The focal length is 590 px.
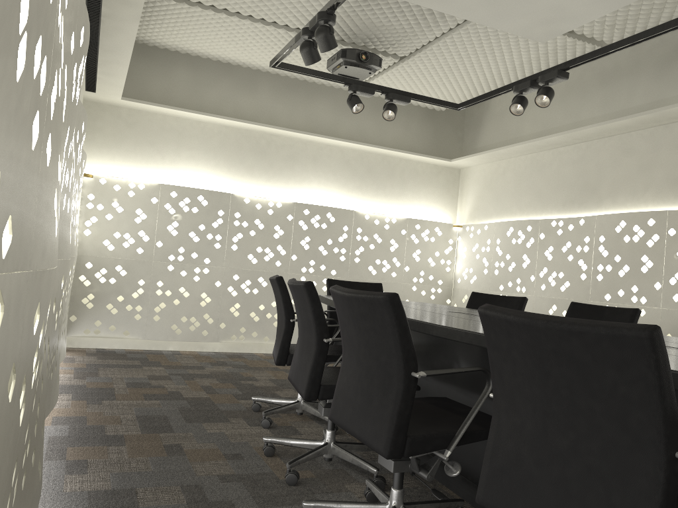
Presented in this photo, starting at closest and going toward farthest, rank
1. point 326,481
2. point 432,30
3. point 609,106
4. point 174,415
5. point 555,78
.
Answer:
point 326,481 < point 174,415 < point 555,78 < point 432,30 < point 609,106

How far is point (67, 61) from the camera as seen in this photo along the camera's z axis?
127 centimetres

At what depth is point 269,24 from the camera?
13.6 feet

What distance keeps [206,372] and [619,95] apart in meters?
3.70

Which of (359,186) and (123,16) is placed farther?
(359,186)

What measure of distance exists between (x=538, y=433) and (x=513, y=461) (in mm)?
100

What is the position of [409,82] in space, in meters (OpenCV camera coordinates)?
(0.61, -1.48, 5.07)

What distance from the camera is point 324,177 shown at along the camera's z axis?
5.63 m

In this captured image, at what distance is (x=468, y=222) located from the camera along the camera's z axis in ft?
19.8

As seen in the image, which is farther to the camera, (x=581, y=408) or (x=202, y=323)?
(x=202, y=323)

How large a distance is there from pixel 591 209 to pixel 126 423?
12.0 ft

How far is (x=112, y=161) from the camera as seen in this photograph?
4.88 metres

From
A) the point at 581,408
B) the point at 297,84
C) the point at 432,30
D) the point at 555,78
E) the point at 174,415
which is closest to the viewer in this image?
the point at 581,408

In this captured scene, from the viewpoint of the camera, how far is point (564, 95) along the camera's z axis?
4.96 m

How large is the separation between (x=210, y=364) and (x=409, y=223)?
242 centimetres

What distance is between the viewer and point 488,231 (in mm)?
5626

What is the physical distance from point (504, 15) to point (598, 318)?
164 cm

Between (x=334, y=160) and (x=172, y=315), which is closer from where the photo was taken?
(x=172, y=315)

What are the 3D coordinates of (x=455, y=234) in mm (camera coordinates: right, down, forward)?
(1199, -202, 6059)

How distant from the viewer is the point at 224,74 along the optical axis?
17.2ft

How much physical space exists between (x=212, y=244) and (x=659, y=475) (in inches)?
174

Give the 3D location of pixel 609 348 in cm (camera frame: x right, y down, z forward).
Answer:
(47, 16, 102)

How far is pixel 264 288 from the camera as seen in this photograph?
207 inches
